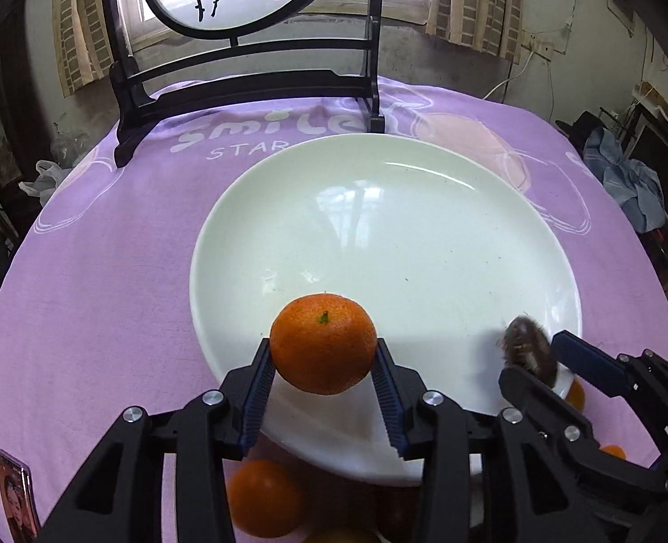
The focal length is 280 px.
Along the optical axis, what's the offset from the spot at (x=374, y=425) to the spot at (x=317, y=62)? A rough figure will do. approximately 25 in
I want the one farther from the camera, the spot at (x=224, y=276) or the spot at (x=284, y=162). the spot at (x=284, y=162)
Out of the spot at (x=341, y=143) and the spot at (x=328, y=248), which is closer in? the spot at (x=328, y=248)
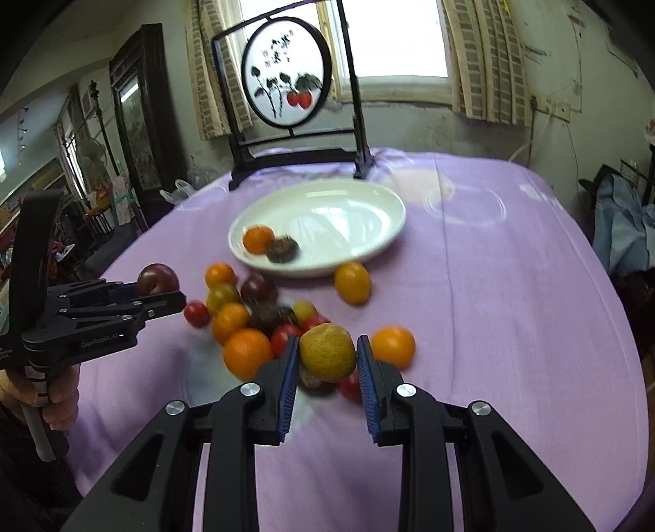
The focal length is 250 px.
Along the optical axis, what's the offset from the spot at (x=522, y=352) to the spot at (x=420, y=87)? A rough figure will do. approximately 25 in
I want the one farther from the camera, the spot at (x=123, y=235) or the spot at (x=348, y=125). the spot at (x=123, y=235)
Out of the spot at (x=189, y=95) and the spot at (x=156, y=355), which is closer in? the spot at (x=156, y=355)
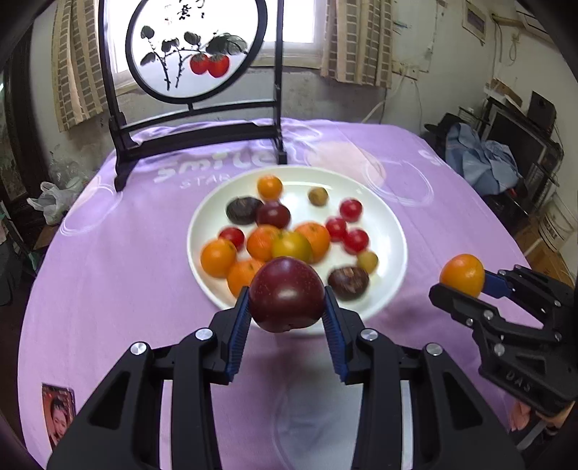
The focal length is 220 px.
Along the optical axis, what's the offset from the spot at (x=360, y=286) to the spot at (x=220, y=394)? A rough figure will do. approximately -2 in
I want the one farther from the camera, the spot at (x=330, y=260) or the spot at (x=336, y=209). the spot at (x=336, y=209)
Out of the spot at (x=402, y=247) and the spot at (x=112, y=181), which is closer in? the spot at (x=402, y=247)
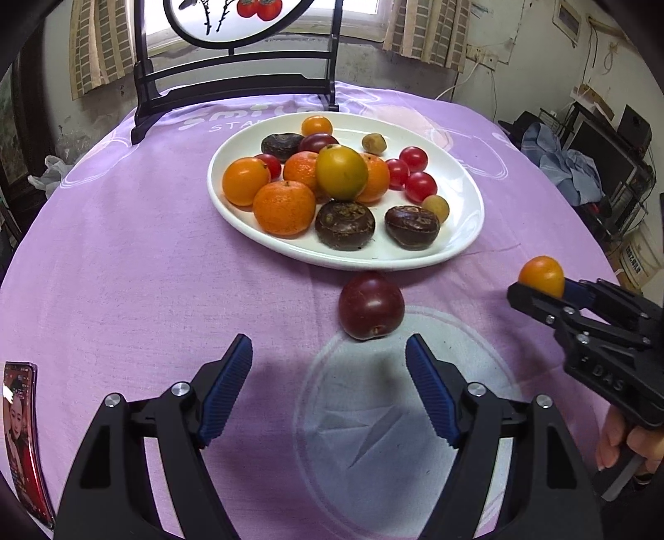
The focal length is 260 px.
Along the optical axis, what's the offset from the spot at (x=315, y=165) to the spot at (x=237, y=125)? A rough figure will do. approximately 5 in
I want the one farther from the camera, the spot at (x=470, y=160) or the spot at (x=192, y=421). the spot at (x=470, y=160)
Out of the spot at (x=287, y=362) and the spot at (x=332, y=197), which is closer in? the spot at (x=287, y=362)
